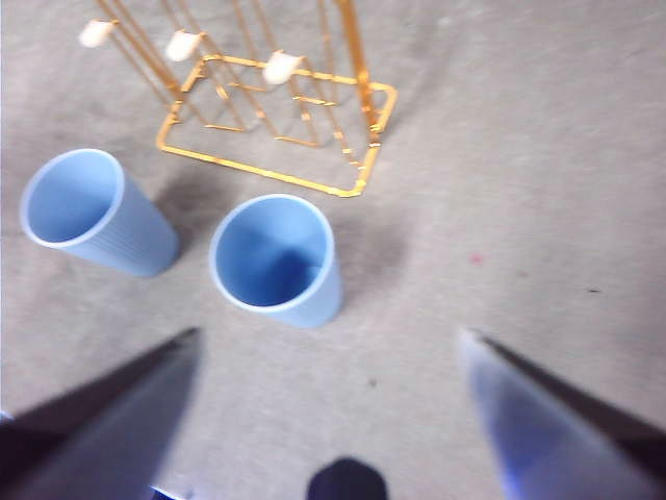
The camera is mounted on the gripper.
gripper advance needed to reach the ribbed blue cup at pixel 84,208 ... 290 millimetres.
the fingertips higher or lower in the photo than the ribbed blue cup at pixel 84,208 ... Lower.
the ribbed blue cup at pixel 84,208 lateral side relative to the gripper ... Left.
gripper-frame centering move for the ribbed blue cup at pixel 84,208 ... Left by 223 millimetres; down by 44 millimetres.
